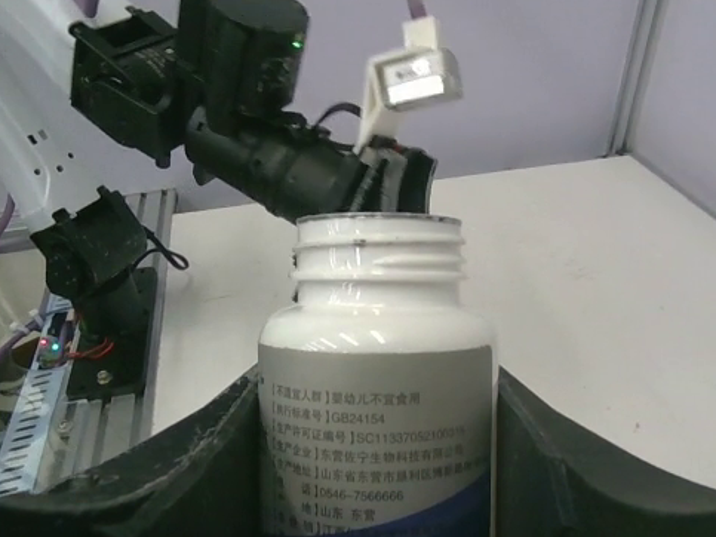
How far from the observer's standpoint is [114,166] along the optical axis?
849 millimetres

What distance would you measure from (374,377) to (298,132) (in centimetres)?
29.0

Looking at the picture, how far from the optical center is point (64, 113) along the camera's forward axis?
79.6cm

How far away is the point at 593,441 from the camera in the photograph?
0.298 feet

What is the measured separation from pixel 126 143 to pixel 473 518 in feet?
1.169

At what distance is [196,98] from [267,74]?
0.058 meters

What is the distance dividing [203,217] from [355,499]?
0.748 meters

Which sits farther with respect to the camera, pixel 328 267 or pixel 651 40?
pixel 651 40

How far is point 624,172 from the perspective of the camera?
867 mm

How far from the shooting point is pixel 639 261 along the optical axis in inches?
26.61

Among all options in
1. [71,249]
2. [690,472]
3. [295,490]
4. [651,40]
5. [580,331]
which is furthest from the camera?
[651,40]

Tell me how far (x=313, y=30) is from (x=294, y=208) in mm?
518

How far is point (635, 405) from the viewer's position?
495 mm

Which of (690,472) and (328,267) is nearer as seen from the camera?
(328,267)

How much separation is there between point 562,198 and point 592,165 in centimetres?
12.5

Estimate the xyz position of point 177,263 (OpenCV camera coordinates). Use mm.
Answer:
(-215, -5, 700)

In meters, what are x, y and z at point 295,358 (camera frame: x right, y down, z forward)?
(-0.011, 0.016, 0.103)

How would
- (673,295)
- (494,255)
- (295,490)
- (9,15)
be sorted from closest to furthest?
(295,490), (9,15), (673,295), (494,255)

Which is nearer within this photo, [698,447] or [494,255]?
[698,447]

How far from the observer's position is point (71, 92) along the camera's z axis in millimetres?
392

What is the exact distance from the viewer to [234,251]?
0.732 meters

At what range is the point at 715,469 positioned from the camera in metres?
0.436

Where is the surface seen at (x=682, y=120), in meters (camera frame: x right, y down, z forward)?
(0.475, -0.216, 0.831)
